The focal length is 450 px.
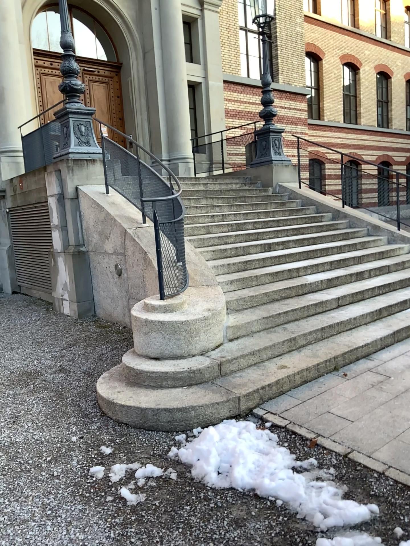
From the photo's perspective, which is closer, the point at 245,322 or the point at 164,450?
the point at 164,450

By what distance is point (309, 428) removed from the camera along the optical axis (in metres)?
3.10

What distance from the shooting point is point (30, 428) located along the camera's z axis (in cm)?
328

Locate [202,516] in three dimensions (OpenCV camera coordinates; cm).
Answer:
(-1, 128, 231)

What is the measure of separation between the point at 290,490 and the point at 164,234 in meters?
2.55

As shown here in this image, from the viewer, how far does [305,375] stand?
387 cm

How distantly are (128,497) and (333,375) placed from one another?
7.03 ft

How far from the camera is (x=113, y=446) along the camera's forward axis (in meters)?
3.01

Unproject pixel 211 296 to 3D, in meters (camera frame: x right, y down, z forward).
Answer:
(0.07, 0.28, 4.23)

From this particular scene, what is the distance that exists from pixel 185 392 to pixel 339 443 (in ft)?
3.70

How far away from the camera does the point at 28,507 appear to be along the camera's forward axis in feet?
7.99

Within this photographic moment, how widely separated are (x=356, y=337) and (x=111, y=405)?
2.53 metres

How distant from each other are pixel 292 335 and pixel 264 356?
0.51 metres

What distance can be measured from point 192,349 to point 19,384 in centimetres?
162

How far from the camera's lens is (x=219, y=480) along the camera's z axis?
256 cm

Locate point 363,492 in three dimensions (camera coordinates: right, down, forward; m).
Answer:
(0.86, 1.22, 2.44)

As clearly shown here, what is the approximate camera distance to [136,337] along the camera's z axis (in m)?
3.77

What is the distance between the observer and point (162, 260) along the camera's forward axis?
4.50 metres

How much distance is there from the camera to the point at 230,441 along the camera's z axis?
2881 mm
